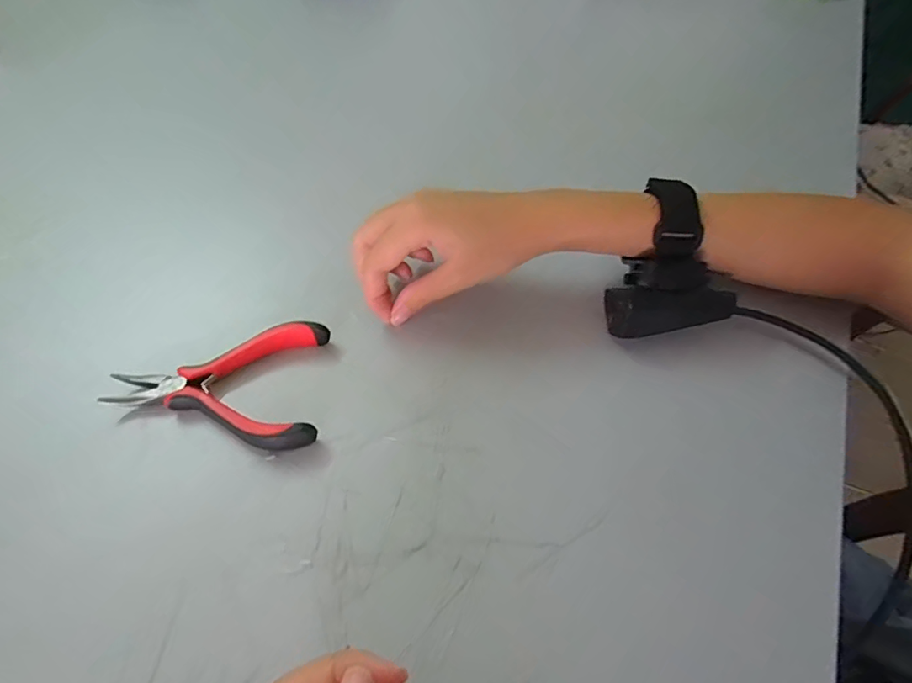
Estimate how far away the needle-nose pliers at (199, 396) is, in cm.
27.5
